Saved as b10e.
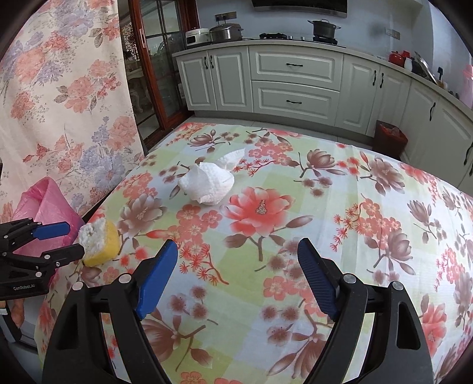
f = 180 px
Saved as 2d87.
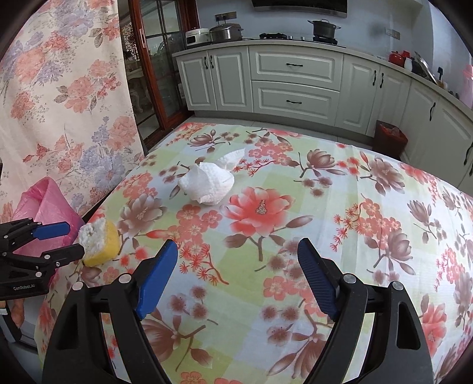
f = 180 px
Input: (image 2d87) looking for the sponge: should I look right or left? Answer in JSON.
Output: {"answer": "left"}
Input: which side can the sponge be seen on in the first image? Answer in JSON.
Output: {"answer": "left"}
